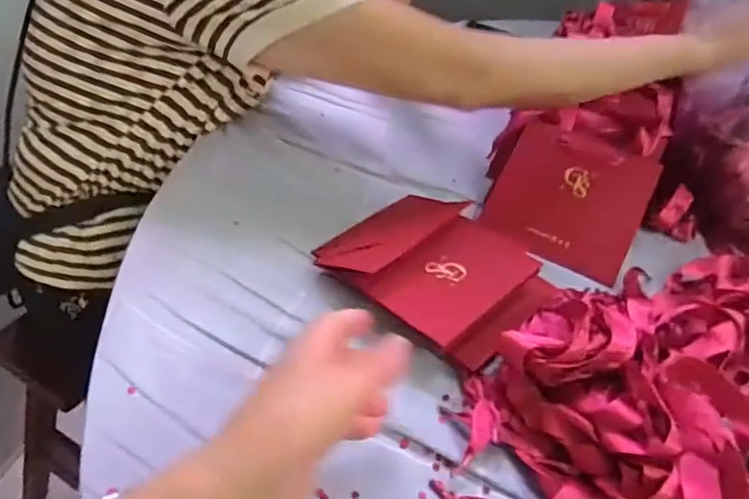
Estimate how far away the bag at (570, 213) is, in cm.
58.1
